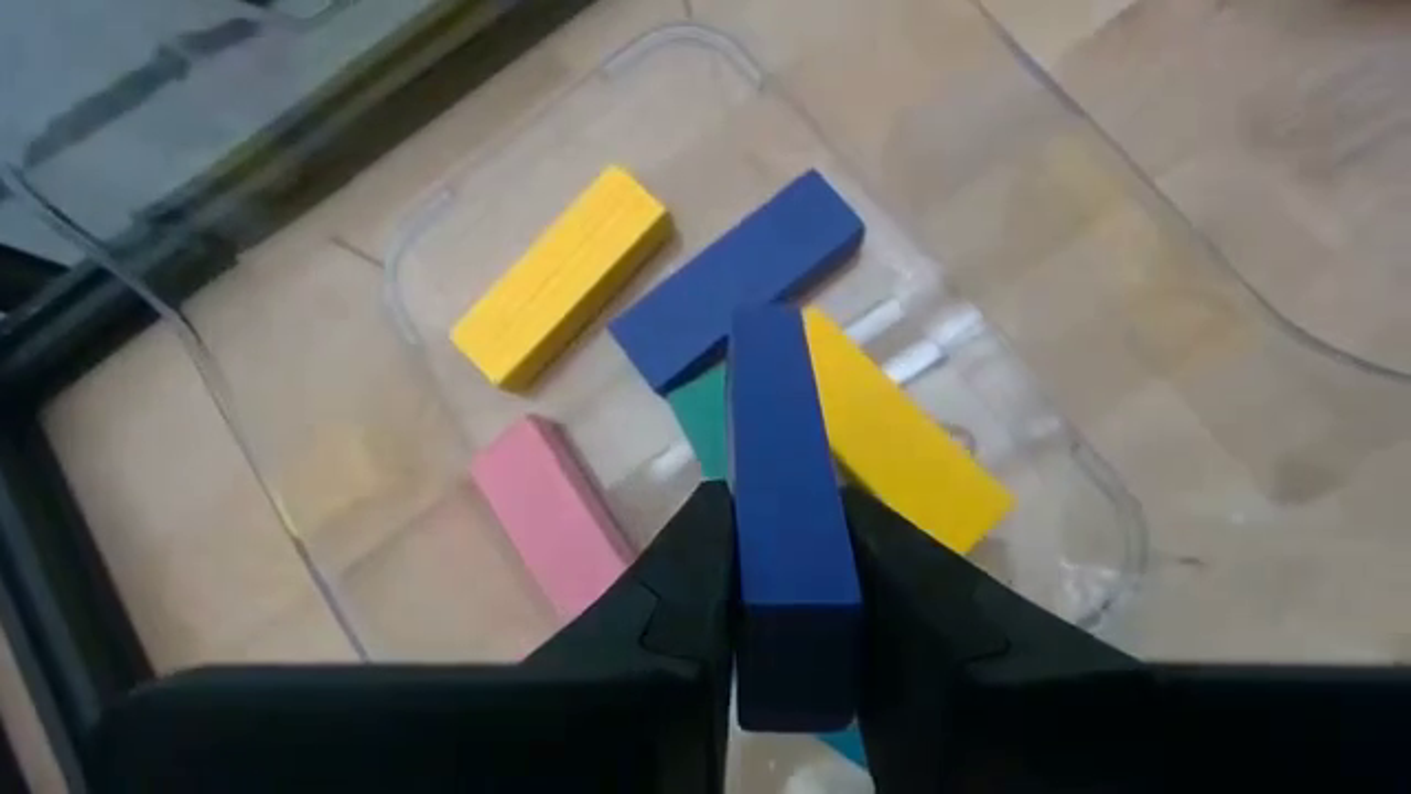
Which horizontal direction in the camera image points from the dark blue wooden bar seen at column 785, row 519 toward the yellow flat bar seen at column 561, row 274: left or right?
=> left
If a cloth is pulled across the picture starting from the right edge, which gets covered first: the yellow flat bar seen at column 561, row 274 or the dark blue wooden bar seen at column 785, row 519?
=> the dark blue wooden bar
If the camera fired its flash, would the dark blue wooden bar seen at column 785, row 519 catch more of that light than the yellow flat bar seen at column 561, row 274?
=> yes
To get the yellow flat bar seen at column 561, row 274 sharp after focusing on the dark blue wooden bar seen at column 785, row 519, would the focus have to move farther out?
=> yes
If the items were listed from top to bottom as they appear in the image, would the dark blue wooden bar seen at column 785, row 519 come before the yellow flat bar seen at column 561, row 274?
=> no
